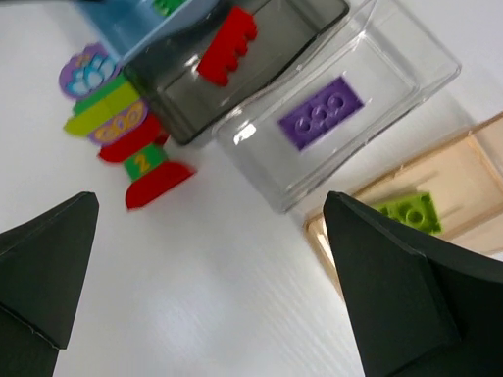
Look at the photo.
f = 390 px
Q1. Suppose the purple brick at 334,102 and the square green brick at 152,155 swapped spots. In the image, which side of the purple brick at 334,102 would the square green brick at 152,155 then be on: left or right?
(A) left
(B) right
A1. B

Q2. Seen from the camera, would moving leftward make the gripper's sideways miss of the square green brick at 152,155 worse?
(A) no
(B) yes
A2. A

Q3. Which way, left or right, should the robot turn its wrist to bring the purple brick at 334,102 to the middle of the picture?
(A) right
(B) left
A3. A

